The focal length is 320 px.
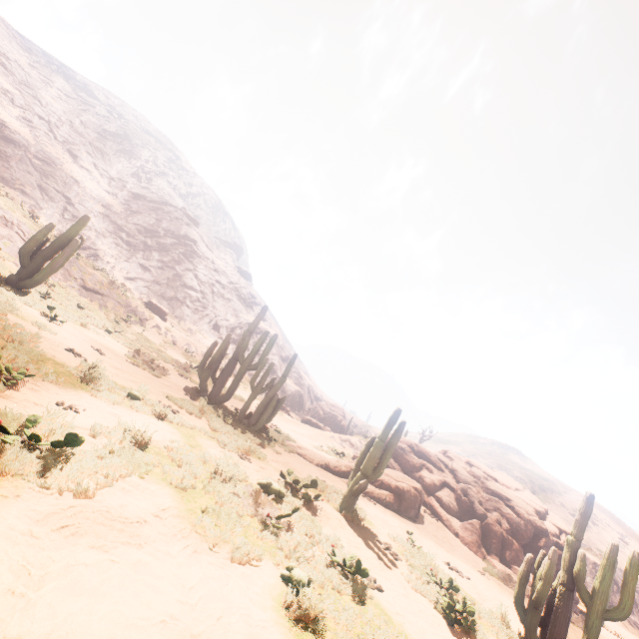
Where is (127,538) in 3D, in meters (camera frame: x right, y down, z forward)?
(-2.13, 2.43, 3.55)

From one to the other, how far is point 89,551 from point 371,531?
8.40m

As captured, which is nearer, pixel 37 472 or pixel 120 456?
pixel 37 472

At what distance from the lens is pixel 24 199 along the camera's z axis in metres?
33.1

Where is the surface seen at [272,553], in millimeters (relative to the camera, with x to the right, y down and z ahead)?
(-740, 3655, 4988)

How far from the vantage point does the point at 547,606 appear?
7.79 metres

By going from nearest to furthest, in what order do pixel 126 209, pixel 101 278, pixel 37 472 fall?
pixel 37 472, pixel 101 278, pixel 126 209

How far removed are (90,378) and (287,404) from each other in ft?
131

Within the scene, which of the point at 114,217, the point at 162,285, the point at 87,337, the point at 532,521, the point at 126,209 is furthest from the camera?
the point at 126,209

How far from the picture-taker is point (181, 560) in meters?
3.69

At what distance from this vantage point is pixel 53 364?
282 inches

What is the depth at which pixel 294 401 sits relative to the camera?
47.1m

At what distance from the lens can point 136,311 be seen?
25734mm

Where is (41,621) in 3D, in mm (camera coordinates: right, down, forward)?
(-1967, 2136, 2260)

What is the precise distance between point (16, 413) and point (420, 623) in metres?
7.41

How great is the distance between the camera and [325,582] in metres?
4.81

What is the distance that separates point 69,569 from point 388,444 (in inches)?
342

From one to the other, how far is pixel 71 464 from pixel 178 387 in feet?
35.1

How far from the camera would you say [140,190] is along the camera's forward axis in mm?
62000

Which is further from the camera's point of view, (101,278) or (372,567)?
(101,278)

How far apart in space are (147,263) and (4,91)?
32.6m

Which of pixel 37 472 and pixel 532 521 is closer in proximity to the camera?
pixel 37 472

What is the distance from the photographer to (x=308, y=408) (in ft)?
177
